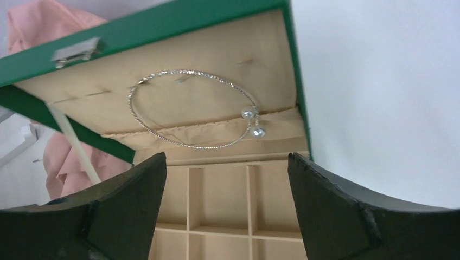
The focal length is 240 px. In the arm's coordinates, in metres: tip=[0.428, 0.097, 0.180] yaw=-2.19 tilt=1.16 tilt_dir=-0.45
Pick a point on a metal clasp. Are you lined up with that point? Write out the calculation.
Metal clasp: at (76, 51)
Spot straight below the gripper: (274, 172)
Gap right in the image: about -0.064 m
Gap up in the image: about 0.054 m
Image right, in the arm's axes = (cos(yaw), sin(yaw)) = (cos(-2.19), sin(-2.19)) = (-0.580, -0.814)
Image up, in the arm's axes = (-sin(yaw), cos(yaw)) = (0.814, -0.580)
Move = gap right * image right + gap up * image up = -0.064 * (-0.580, -0.814) + 0.054 * (0.814, -0.580) = (0.081, 0.021) m
New position = tip + move = (0.428, 0.097) + (0.081, 0.021) = (0.509, 0.118) m
Length of the move = sqrt(0.081^2 + 0.021^2) = 0.084 m
Lined up (within 0.02 m)? 0.084 >= 0.02, so no
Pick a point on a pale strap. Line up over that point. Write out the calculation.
Pale strap: at (70, 141)
Spot straight below the gripper: (274, 172)
Gap right in the image: about -0.173 m
Gap up in the image: about 0.025 m
Image right, in the arm's axes = (cos(yaw), sin(yaw)) = (cos(-2.19), sin(-2.19)) = (-0.580, -0.814)
Image up, in the arm's axes = (-sin(yaw), cos(yaw)) = (0.814, -0.580)
Move = gap right * image right + gap up * image up = -0.173 * (-0.580, -0.814) + 0.025 * (0.814, -0.580) = (0.121, 0.126) m
New position = tip + move = (0.428, 0.097) + (0.121, 0.126) = (0.549, 0.223) m
Length of the move = sqrt(0.121^2 + 0.126^2) = 0.175 m
Lined up to begin with (within 0.02 m)? 0.175 >= 0.02, so no
